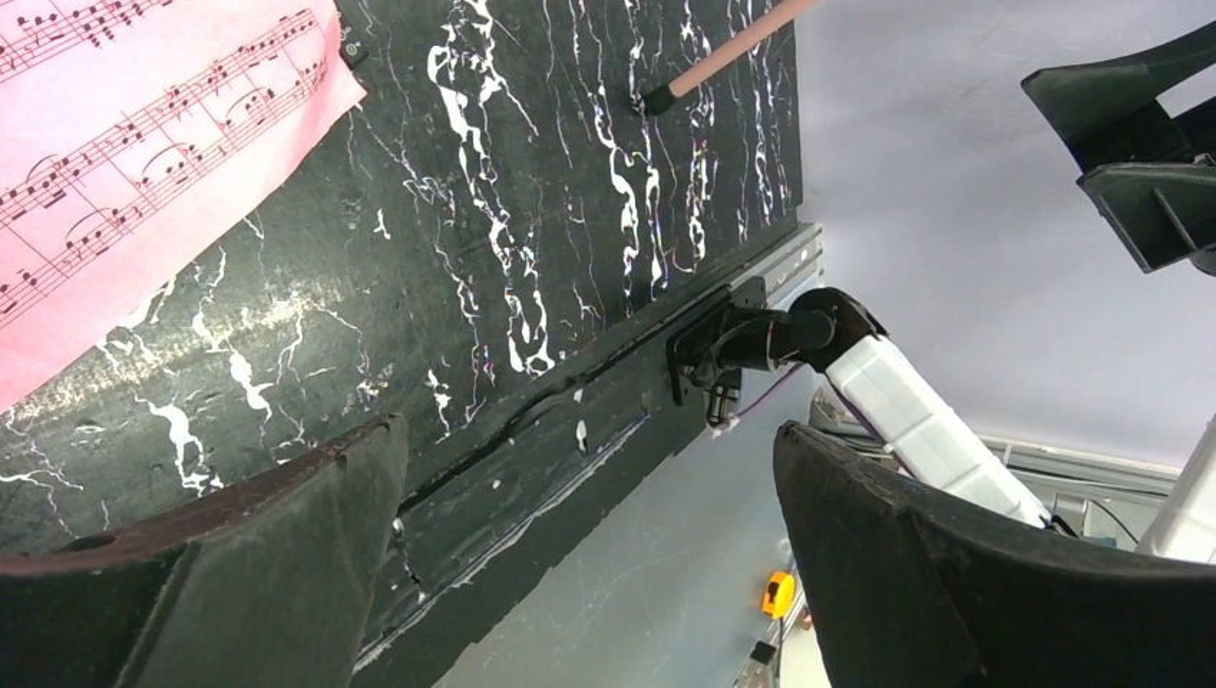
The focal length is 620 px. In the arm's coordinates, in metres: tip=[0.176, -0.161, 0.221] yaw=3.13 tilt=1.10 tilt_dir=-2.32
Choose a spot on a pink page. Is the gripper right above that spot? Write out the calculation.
Pink page: at (175, 96)
Where the gripper would land: (219, 345)
Offset right in the picture ≈ -0.018 m
Offset up in the picture ≈ 0.098 m
Picture right, in the arm's axes = (cos(yaw), sin(yaw)) = (cos(3.13), sin(3.13)) = (-1.000, 0.012)
Picture up, in the arm's axes = (-sin(yaw), cos(yaw)) = (-0.012, -1.000)
Move = offset right × picture right + offset up × picture up = -0.018 × (-1.000, 0.012) + 0.098 × (-0.012, -1.000) = (0.017, -0.098) m
Goal = tip + move = (0.176, -0.161) + (0.017, -0.098) = (0.193, -0.259) m
Distance to move = √(0.017² + (-0.098)²) = 0.099 m
Lined up (within 0.02 m)? 0.099 ≥ 0.02, so no
